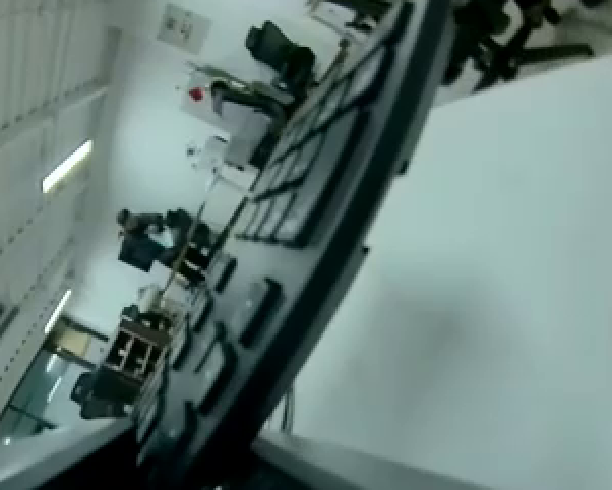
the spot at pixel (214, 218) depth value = 4.85 meters
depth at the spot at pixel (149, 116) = 3.79 meters
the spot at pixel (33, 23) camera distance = 1.70 meters
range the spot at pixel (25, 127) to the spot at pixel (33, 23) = 1.03 meters
